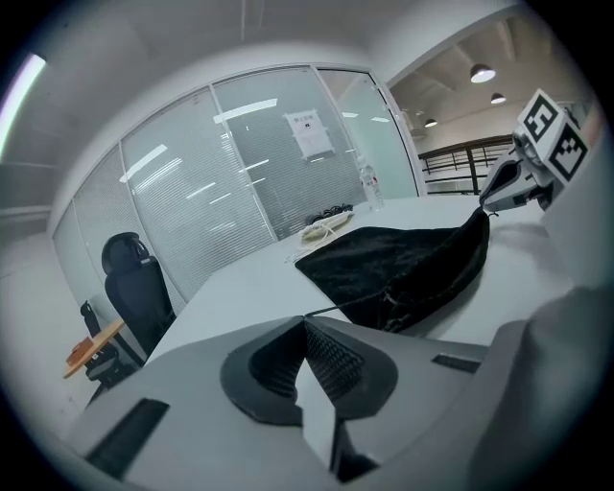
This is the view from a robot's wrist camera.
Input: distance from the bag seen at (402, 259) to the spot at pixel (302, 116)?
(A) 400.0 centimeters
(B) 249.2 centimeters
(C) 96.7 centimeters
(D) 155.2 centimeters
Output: (D)
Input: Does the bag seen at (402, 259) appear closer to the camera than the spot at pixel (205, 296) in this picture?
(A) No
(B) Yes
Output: (B)
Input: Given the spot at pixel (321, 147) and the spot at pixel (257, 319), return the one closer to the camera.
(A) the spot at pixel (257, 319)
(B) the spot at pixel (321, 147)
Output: (A)
